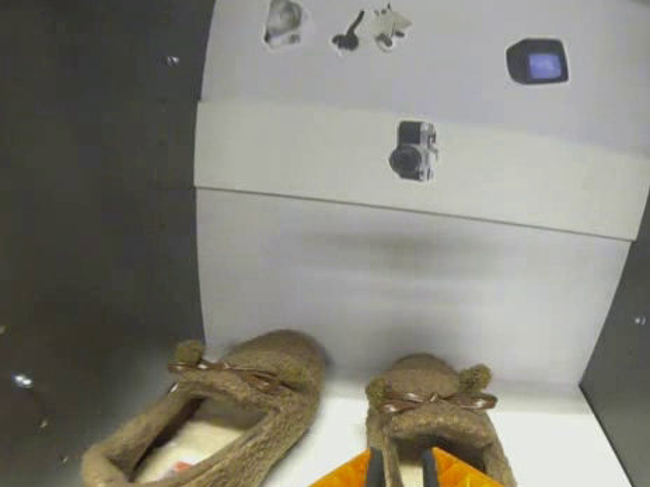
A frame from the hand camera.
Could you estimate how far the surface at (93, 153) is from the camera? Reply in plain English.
I'd say 21.8 cm.
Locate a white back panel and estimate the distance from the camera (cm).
(408, 288), 34.0 cm
